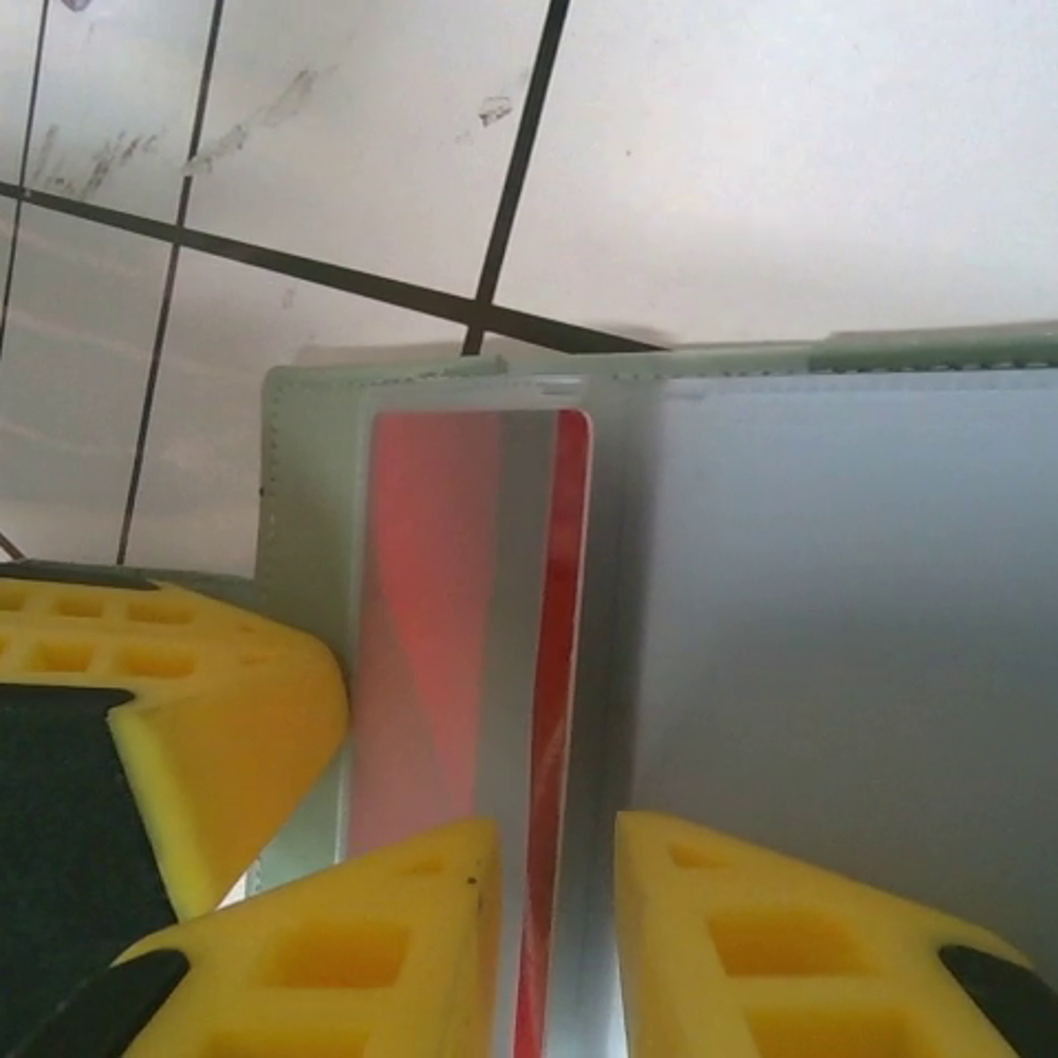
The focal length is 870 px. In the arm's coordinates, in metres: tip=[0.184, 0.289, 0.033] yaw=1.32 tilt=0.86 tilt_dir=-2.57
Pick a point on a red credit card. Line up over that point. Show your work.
Red credit card: pixel (426, 640)
Going straight down, the gripper lands at: (673, 818)
Gap right in the picture ~ -0.031 m
Gap up in the picture ~ 0.022 m
Picture right, in the arm's axes = (cos(yaw), sin(yaw)) = (cos(1.32), sin(1.32)) = (0.248, 0.969)
Picture up, in the arm's axes = (-sin(yaw), cos(yaw)) = (-0.969, 0.248)
Move = gap right * picture right + gap up * picture up = -0.031 * (0.248, 0.969) + 0.022 * (-0.969, 0.248) = (-0.029, -0.025) m
Goal = tip + move = (0.184, 0.289) + (-0.029, -0.025) = (0.155, 0.264) m
Distance to move = sqrt((-0.029)**2 + (-0.025)**2) = 0.038 m
Lined up before the move (within 0.02 m)? 0.038 >= 0.02, so no
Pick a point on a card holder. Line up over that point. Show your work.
Card holder: pixel (303, 508)
Going straight down, the gripper lands at: (673, 818)
Gap right in the picture ~ -0.069 m
Gap up in the picture ~ 0.044 m
Picture right, in the arm's axes = (cos(yaw), sin(yaw)) = (cos(1.32), sin(1.32)) = (0.248, 0.969)
Picture up, in the arm's axes = (-sin(yaw), cos(yaw)) = (-0.969, 0.248)
Move = gap right * picture right + gap up * picture up = -0.069 * (0.248, 0.969) + 0.044 * (-0.969, 0.248) = (-0.060, -0.056) m
Goal = tip + move = (0.184, 0.289) + (-0.060, -0.056) = (0.124, 0.233) m
Distance to move = sqrt((-0.060)**2 + (-0.056)**2) = 0.082 m
Lined up before the move (within 0.02 m)? 0.082 >= 0.02, so no
